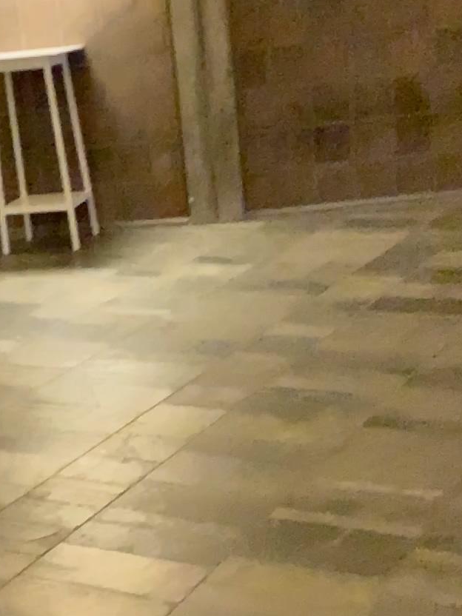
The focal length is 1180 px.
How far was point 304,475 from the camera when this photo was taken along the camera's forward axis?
142 inches

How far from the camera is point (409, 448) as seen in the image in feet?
12.3

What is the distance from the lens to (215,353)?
4853mm

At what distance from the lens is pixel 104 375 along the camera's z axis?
4687 millimetres

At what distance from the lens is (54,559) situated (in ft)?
10.5
